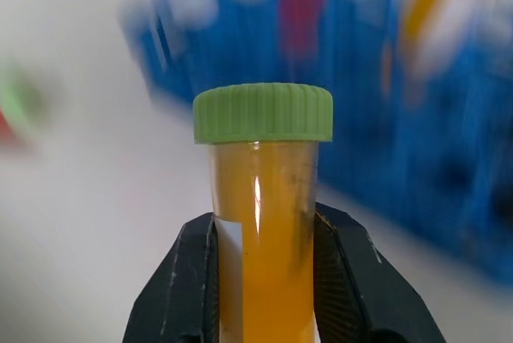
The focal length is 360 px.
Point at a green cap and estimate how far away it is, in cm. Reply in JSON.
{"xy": [263, 113], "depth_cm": 7.4}
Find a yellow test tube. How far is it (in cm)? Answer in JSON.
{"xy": [263, 244], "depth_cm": 7.8}
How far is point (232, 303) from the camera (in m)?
0.08
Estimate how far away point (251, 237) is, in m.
0.08
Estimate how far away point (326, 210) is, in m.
0.09
